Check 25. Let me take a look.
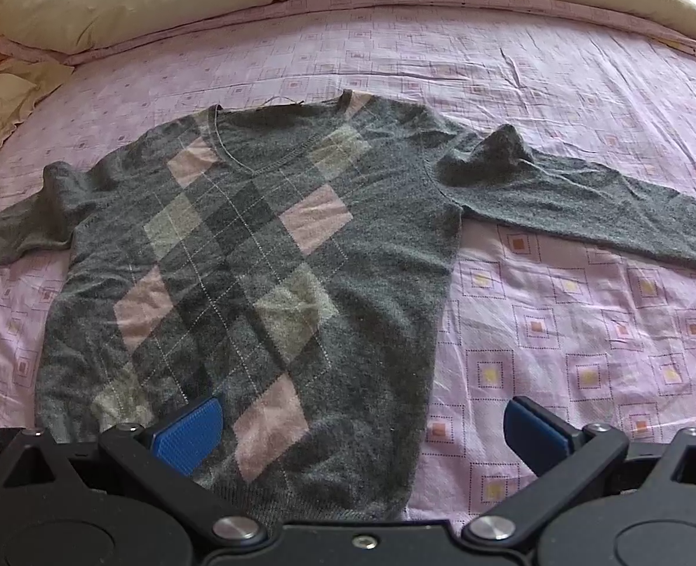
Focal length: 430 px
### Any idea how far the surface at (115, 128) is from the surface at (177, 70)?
Somewhere around 0.169 metres.

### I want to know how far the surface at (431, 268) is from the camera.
Depth: 0.366 metres.

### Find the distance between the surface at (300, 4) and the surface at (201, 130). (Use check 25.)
It's about 0.415 metres.

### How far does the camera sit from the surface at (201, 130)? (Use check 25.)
0.522 metres or so.

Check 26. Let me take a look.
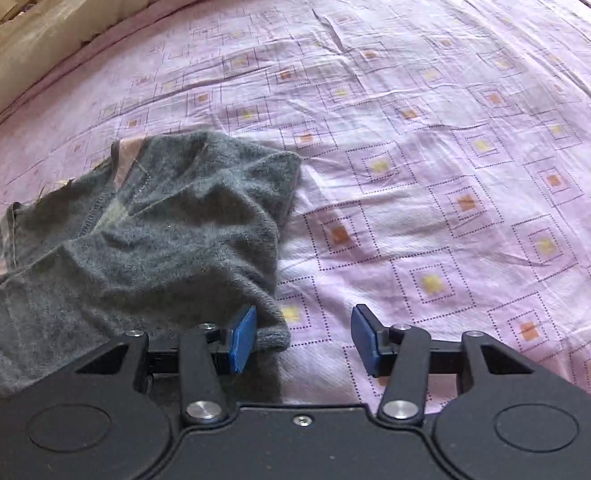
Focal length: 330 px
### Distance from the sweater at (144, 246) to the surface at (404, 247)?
Looks like 0.168 metres.

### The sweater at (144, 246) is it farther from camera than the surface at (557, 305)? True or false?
true

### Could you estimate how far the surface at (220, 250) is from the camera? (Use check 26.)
Depth: 0.194 metres.

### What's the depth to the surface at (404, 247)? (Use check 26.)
I'd say 0.190 metres.

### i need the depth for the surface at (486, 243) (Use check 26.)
It's roughly 0.178 metres from the lens.

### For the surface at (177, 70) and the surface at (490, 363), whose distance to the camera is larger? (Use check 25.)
The surface at (177, 70) sits farther back.

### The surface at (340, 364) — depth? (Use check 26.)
It's about 0.168 metres away.

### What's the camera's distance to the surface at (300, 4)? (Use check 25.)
0.730 metres or so.

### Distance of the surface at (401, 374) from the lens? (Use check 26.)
About 0.070 metres from the camera.

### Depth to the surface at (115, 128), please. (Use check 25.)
Estimated at 0.572 metres.

